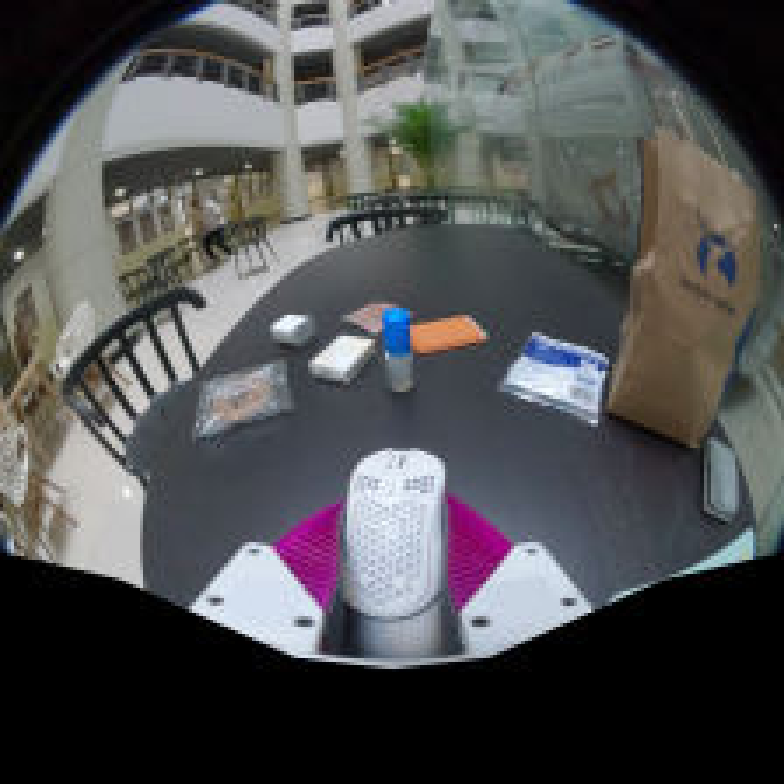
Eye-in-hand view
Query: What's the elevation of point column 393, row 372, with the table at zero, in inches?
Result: It's 0.9 inches up.
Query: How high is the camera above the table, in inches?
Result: The camera is at 7.5 inches.
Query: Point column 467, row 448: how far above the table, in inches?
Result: Its height is 0.0 inches.
